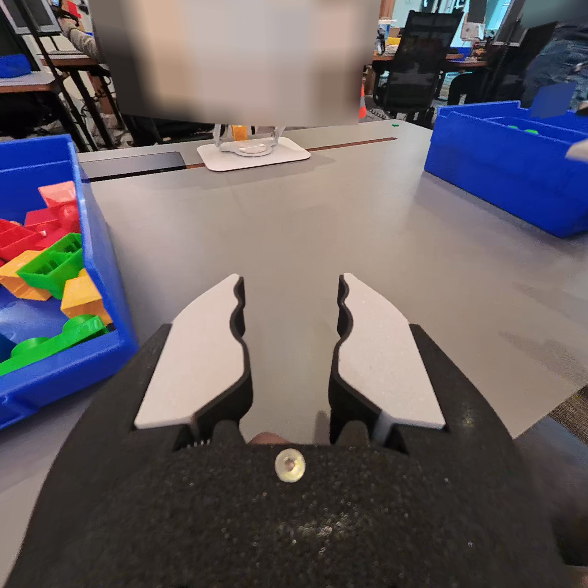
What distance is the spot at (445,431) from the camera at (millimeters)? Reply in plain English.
From the viewpoint of this photo, the spot at (445,431) is 59 mm away.
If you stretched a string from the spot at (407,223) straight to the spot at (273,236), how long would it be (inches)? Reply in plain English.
In the real scene, the spot at (407,223) and the spot at (273,236) are separated by 7.8 in, point to point.
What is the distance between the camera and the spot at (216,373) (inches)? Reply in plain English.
The distance from the camera to the spot at (216,373) is 2.9 in.
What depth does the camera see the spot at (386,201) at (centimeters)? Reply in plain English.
The estimated depth of the spot at (386,201) from the camera is 40.6 cm.
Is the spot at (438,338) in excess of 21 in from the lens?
nope
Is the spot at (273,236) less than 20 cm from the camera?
nope
